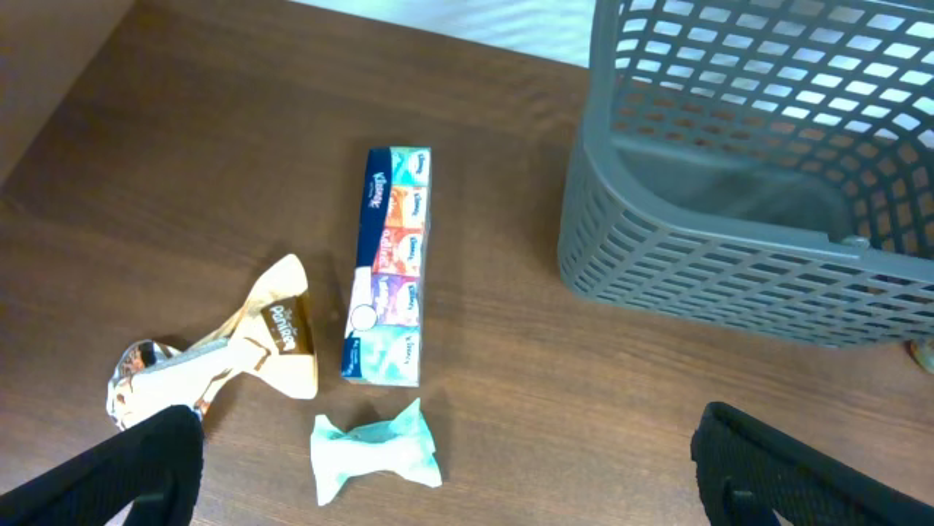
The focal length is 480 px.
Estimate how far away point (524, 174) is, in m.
0.62
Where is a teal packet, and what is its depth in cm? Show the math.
Pixel: (387, 446)
Opposite edges: (311, 461), (432, 442)
Size in the image = √((432 − 311)² + (461 − 442)²) = 122 px
Real size ≈ 11.4 cm
Depth = focal length × real size ÷ size in the image = 480 × 11.4 ÷ 122 = 44.9 cm
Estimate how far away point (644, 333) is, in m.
0.55
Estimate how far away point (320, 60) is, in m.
0.67
